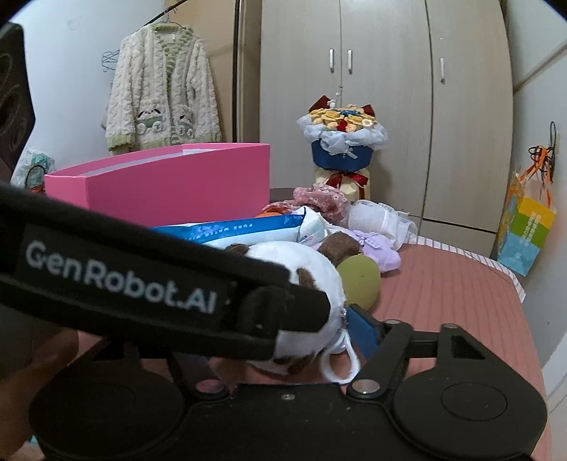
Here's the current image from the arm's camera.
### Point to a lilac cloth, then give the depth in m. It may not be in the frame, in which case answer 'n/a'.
[376, 244], 0.245 metres

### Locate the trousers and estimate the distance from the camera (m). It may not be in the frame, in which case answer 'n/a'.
n/a

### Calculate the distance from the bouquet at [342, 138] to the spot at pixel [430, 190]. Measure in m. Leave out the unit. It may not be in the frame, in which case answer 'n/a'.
0.435

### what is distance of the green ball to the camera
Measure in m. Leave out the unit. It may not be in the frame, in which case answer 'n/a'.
0.189

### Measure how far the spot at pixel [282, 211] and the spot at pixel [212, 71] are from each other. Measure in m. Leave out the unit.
1.235

